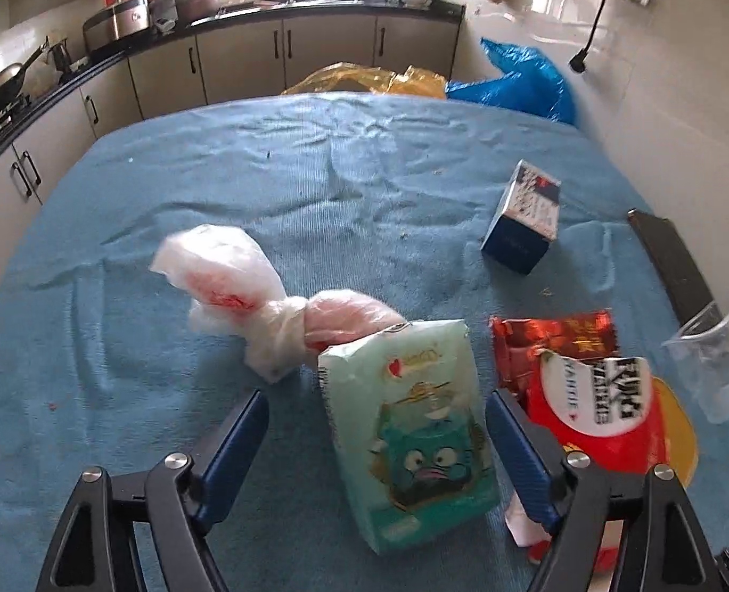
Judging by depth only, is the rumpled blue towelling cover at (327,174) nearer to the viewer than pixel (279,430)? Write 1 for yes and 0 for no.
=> 0
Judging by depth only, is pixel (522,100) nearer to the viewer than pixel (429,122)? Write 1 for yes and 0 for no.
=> 0
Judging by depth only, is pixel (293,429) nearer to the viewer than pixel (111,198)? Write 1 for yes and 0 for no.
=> 1
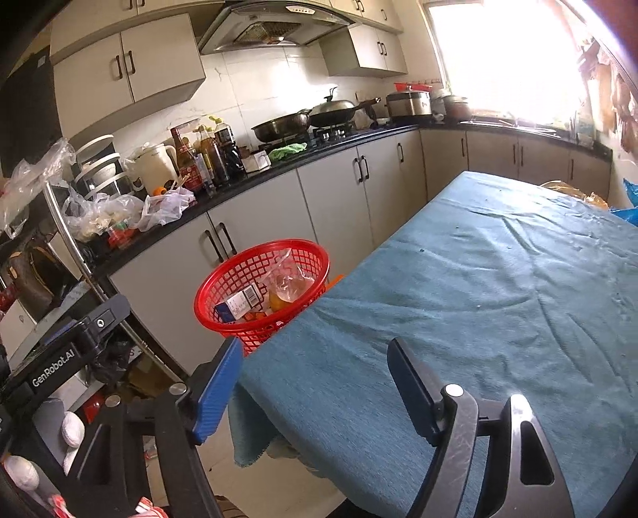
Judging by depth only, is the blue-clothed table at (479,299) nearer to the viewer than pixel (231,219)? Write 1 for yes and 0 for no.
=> 1
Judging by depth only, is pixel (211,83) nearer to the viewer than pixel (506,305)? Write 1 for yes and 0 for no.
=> 0
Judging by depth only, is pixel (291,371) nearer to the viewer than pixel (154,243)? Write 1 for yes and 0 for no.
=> 1
